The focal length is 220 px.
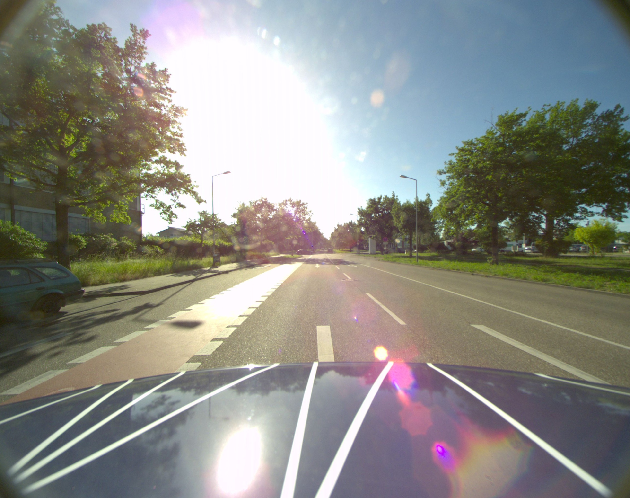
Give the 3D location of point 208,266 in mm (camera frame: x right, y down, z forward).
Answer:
(-9491, 1343, 19422)

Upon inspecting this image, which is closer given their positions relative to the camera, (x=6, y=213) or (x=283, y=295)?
(x=283, y=295)

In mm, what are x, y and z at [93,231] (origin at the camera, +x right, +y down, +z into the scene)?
(-20121, -1804, 19955)

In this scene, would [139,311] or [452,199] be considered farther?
[452,199]

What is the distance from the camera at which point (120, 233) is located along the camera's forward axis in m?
22.7

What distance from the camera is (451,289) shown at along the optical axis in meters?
9.00

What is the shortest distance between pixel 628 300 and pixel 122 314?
1548 centimetres

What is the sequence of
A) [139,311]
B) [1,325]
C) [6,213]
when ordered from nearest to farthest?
[1,325] < [139,311] < [6,213]

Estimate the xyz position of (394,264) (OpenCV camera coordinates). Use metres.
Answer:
(8.10, 1.33, 22.95)

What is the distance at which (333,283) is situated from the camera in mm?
10226

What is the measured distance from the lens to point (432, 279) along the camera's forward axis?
1179 cm

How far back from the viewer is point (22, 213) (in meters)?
15.2

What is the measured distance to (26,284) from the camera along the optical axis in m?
5.53

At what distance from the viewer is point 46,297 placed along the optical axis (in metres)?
5.52

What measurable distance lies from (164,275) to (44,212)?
38.6ft

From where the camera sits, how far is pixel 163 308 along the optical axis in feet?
22.2

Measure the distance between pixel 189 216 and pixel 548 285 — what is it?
26.7m

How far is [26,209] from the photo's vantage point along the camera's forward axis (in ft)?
50.3

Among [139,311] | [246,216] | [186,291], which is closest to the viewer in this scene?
[139,311]

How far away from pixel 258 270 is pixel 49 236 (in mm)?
15787

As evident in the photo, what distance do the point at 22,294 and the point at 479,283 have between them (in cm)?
1576

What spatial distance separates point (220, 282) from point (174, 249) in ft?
56.7

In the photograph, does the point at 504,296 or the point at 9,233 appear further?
the point at 9,233
